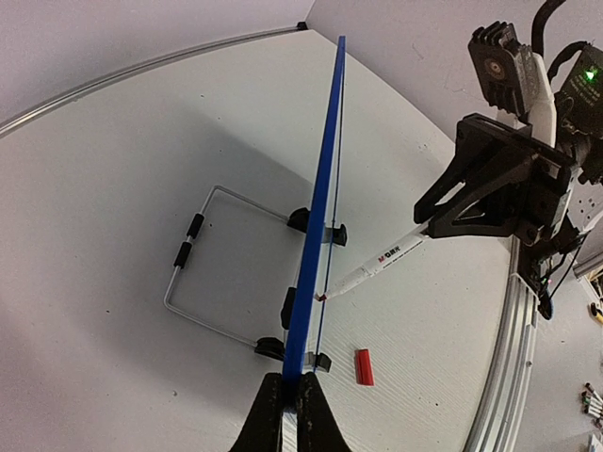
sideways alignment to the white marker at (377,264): right 5.0cm
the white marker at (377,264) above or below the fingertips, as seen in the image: above
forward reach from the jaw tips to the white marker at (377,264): 9.8cm
